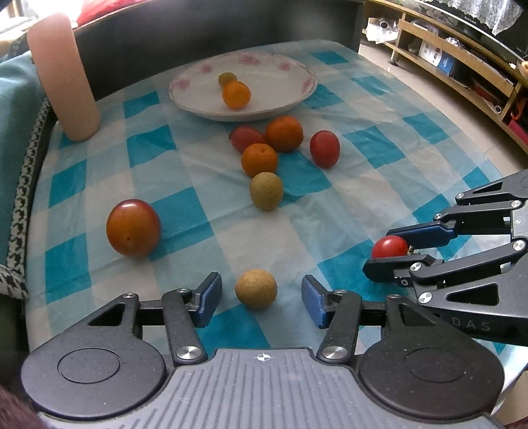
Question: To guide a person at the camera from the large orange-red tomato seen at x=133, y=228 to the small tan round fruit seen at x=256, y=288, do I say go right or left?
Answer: right

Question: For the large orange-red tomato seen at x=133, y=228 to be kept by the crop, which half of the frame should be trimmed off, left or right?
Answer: right

